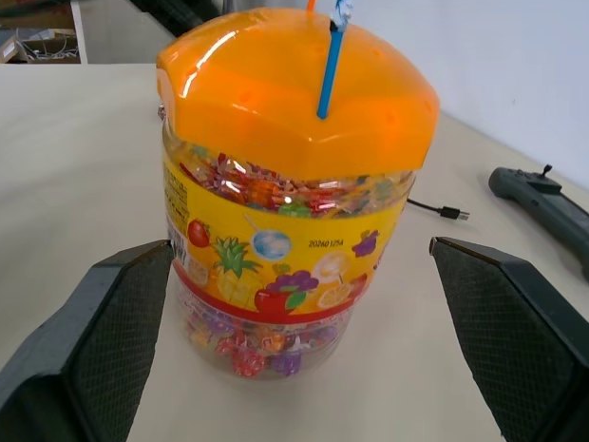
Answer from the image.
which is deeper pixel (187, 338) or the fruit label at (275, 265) Pixel (187, 338).
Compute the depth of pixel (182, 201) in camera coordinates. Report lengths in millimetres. Maybe 165 mm.
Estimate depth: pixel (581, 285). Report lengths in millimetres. It's 344 mm away.
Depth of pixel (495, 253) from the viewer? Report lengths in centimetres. It's roughly 8.2 cm from the lens.
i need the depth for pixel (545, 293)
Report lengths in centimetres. Approximately 6.8 cm.
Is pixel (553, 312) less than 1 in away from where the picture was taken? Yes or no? no
